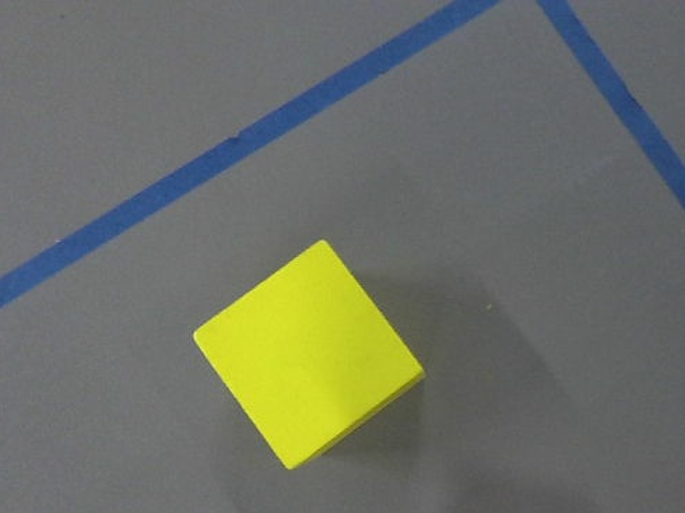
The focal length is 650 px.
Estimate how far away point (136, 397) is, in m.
0.24
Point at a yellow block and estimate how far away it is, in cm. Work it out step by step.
Pixel: (304, 350)
Edge pixels: (258, 286), (358, 424)
Span in pixels = √((358 − 258)² + (424 − 286)²) = 170 px
True span ≈ 5.0 cm
Distance = focal length × true span ÷ span in pixels = 650 × 5.0 ÷ 170 = 19.1 cm
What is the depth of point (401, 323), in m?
0.24
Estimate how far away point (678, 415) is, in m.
0.24
